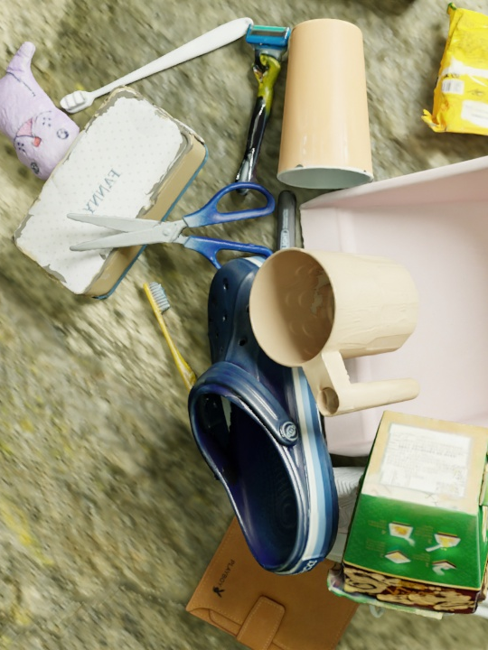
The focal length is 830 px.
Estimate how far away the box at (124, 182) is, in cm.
69.9
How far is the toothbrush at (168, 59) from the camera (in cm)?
71.0
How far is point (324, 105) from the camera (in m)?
0.636
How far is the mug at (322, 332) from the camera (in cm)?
61.0
